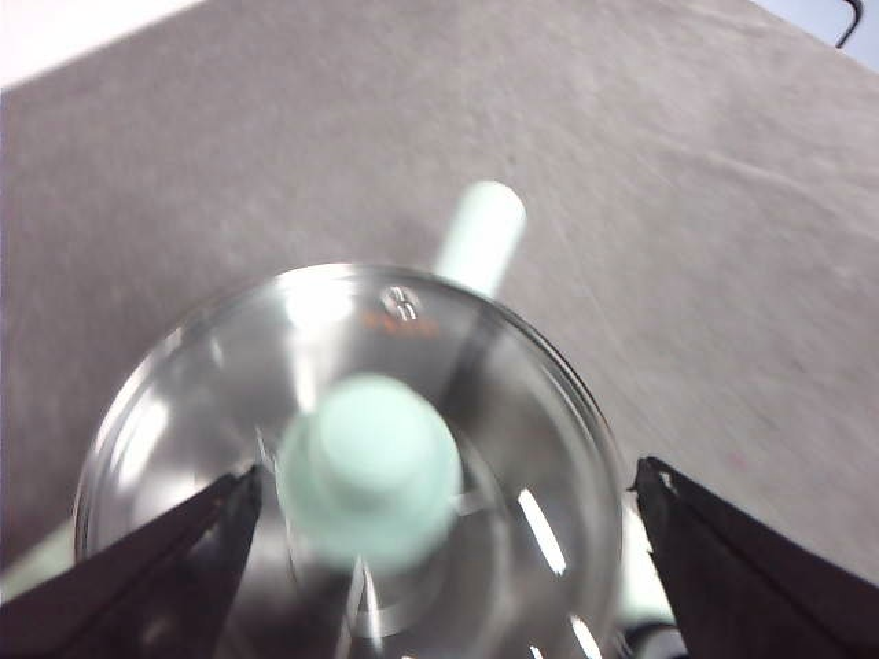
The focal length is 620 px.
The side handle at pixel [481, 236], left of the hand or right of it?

Should be right.

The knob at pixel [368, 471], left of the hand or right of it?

Should be left.

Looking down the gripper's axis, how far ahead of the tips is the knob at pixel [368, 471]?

About 0.029 meters along the axis.

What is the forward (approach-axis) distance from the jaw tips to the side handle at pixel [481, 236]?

0.167 meters more.

